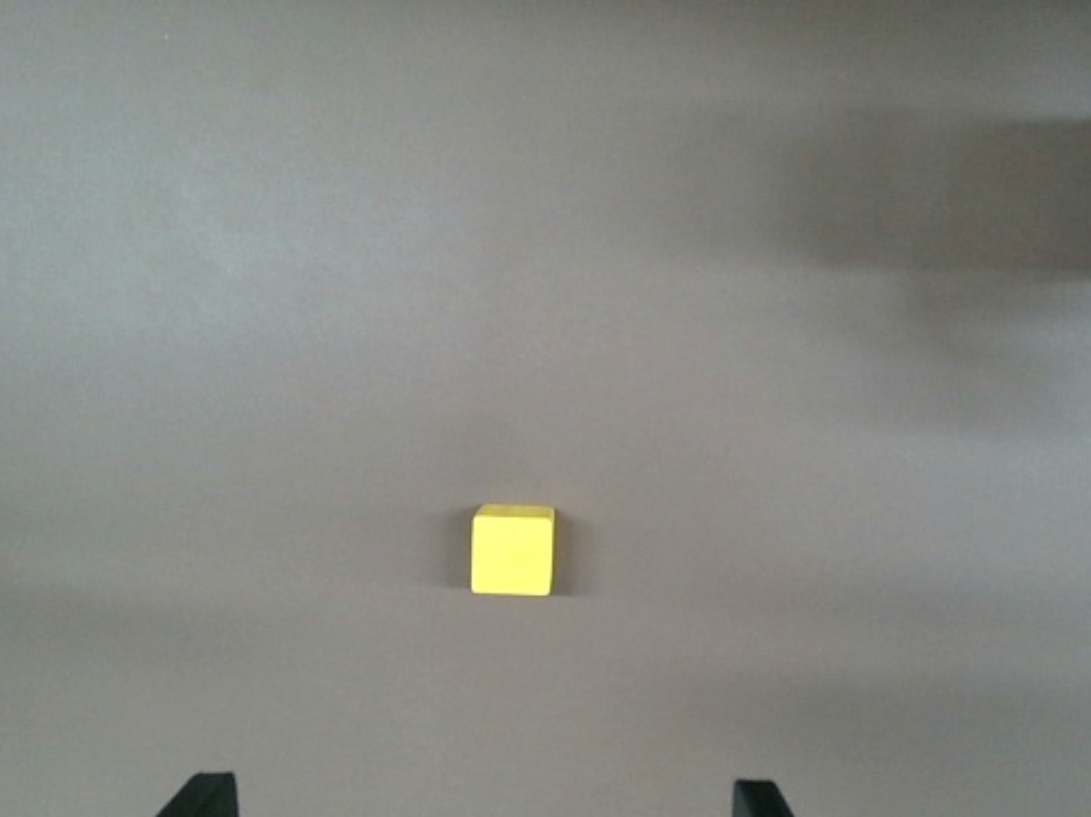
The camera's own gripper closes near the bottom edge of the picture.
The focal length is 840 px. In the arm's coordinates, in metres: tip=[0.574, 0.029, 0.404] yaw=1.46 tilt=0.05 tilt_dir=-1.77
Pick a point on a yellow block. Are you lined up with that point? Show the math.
Yellow block: at (511, 535)
Going straight down, the gripper lands at: (553, 526)
Error right in the image ~ -0.026 m
Error up in the image ~ -0.005 m
Image right, in the arm's axes = (cos(yaw), sin(yaw)) = (cos(1.46), sin(1.46)) = (0.111, 0.994)
Image up, in the arm's axes = (-sin(yaw), cos(yaw)) = (-0.994, 0.111)
Move = error right * image right + error up * image up = -0.026 * (0.111, 0.994) + (-0.005) * (-0.994, 0.111) = (0.002, -0.026) m
New position = tip + move = (0.574, 0.029) + (0.002, -0.026) = (0.576, 0.003) m
Distance to move = sqrt(0.002**2 + (-0.026)**2) = 0.026 m
Lined up (within 0.02 m)? 0.026 >= 0.02, so no
